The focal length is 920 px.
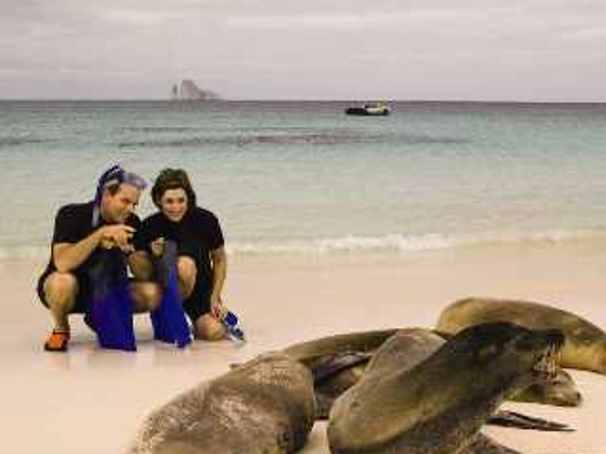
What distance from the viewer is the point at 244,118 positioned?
64.8m

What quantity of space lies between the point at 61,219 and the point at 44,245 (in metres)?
5.33

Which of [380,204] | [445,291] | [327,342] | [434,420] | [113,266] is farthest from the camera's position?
[380,204]

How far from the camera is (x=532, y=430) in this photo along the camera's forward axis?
4.11m

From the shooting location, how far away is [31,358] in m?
6.06

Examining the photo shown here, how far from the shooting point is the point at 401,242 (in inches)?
448

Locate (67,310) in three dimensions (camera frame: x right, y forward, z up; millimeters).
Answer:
(-1597, 6389, -573)

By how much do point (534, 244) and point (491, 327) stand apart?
8.40 meters

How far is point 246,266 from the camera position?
9945mm

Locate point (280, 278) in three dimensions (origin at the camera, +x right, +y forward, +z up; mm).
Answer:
(-222, 9162, -510)

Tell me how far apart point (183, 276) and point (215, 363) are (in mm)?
969

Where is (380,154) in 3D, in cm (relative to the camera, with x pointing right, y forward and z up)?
(242, 2870, 223)

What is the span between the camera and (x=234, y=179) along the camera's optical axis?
2030cm

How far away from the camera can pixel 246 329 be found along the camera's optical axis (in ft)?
22.7

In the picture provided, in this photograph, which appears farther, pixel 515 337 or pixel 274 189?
pixel 274 189

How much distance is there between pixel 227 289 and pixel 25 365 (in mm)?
3006

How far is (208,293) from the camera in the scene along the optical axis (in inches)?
268

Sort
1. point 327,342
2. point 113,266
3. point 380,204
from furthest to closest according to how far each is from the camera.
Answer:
point 380,204, point 113,266, point 327,342

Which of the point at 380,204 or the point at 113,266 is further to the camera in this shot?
the point at 380,204

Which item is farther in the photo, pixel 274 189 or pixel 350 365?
pixel 274 189

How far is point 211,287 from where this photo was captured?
676 cm

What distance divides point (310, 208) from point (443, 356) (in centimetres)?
1180

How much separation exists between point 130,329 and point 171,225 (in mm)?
841
